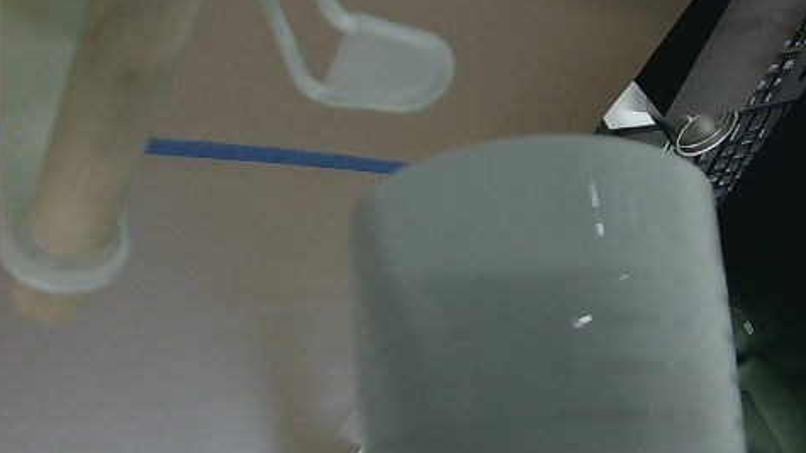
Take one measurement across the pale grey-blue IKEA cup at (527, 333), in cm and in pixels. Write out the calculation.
Real span ≈ 6.5 cm
Opposite edges: (355, 339), (729, 327)
Span in the image = sqrt((729 - 355)^2 + (339 - 327)^2) = 374 px
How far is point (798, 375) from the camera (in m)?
0.497
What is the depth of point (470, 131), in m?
0.429
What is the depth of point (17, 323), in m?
0.389
